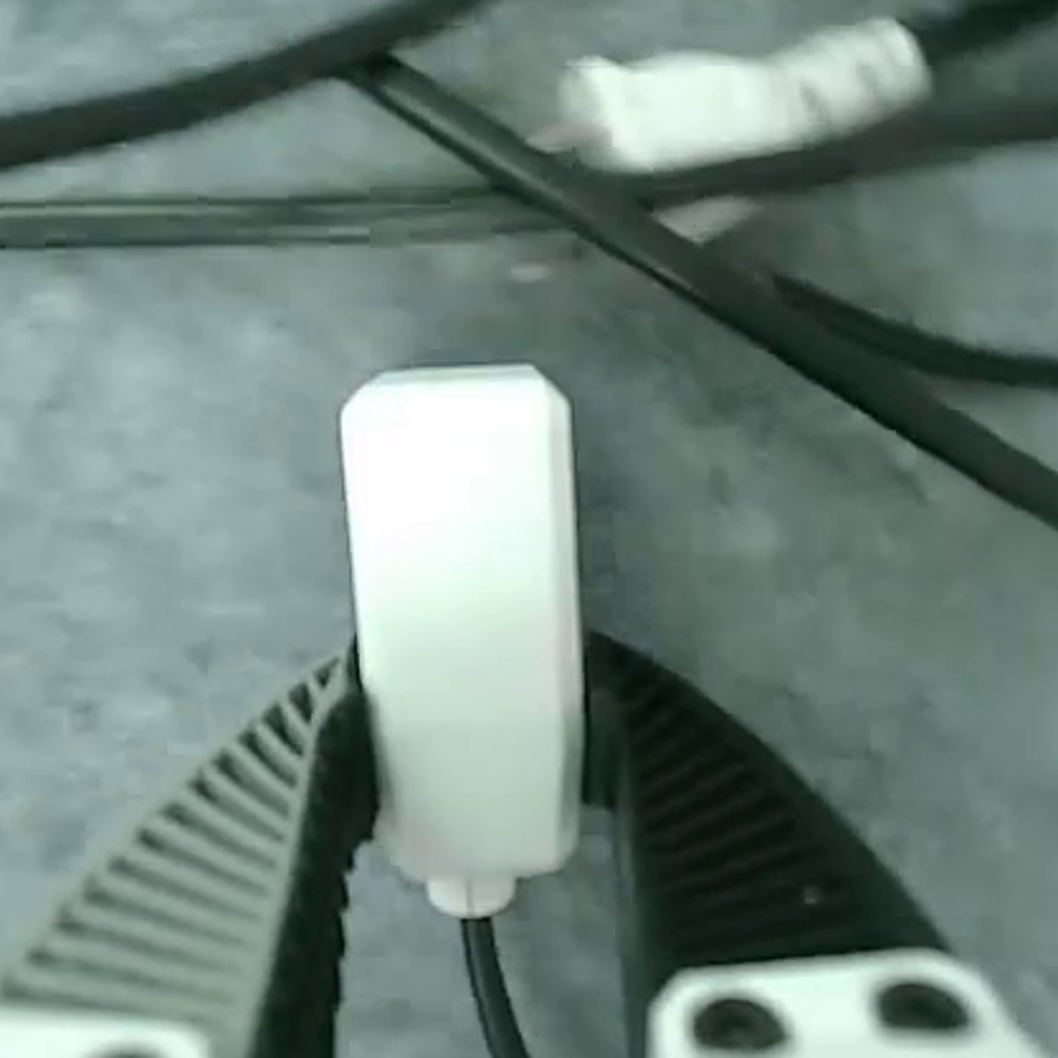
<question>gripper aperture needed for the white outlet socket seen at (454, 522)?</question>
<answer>2.2 cm</answer>
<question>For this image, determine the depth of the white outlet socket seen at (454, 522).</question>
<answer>10.8 cm</answer>
